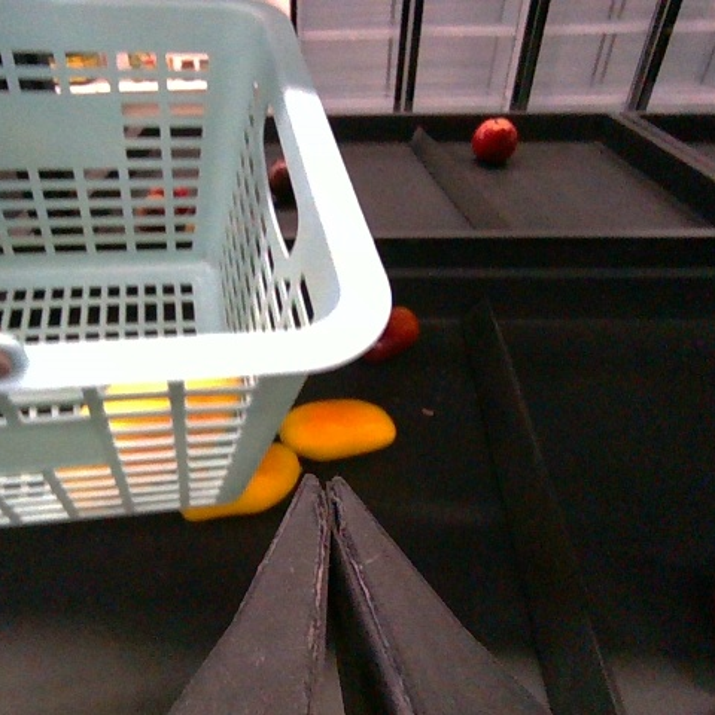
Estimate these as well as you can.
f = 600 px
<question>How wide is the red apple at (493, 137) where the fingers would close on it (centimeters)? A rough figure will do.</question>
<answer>around 9 cm</answer>
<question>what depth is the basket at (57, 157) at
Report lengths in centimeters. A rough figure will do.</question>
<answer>around 39 cm</answer>
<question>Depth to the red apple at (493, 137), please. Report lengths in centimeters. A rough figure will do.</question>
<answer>around 125 cm</answer>
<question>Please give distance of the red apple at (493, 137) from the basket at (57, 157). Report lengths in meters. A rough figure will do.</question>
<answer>around 1.11 m</answer>
